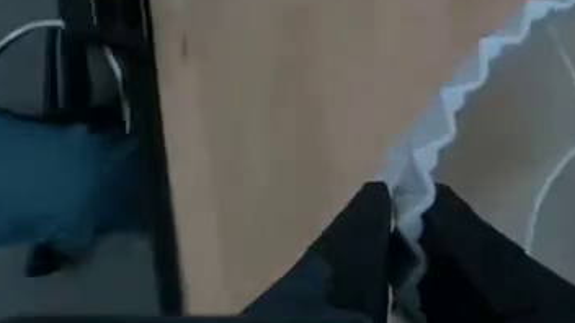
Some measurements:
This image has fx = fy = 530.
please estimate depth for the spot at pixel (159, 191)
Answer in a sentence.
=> It's 36.2cm away.
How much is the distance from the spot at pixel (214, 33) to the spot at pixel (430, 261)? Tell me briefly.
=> About 29.7cm, straight-line.
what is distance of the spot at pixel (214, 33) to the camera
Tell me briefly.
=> Roughly 35.1cm from the viewpoint.
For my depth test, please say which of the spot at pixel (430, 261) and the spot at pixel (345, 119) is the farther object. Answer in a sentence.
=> My answer is the spot at pixel (345, 119).
